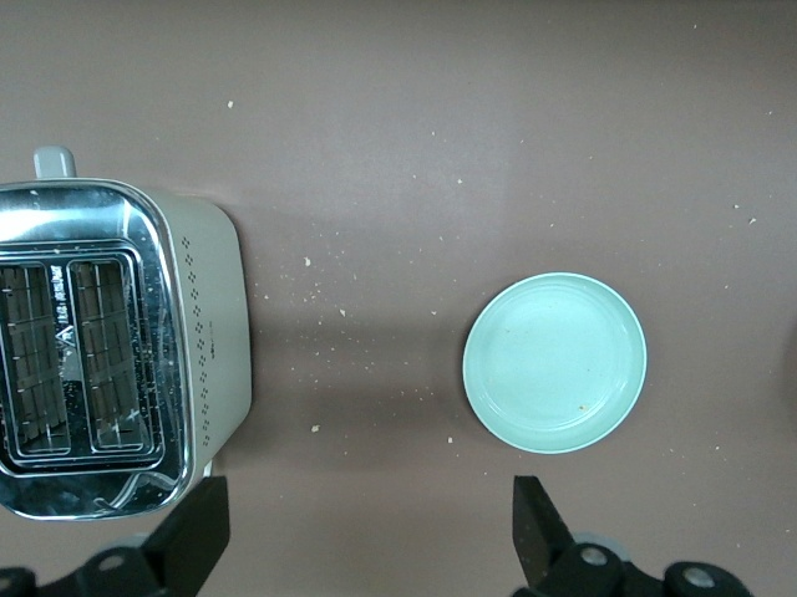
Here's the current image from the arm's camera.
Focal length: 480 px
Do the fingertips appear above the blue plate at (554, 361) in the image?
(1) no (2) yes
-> 1
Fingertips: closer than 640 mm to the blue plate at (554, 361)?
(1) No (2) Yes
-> 2
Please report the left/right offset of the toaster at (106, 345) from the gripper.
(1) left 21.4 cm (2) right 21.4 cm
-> 1
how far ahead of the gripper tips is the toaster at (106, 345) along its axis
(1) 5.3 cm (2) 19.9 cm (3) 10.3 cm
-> 2
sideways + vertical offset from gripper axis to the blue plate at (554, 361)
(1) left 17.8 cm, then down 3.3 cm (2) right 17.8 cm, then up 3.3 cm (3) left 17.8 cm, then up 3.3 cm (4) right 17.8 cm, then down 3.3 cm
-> 4
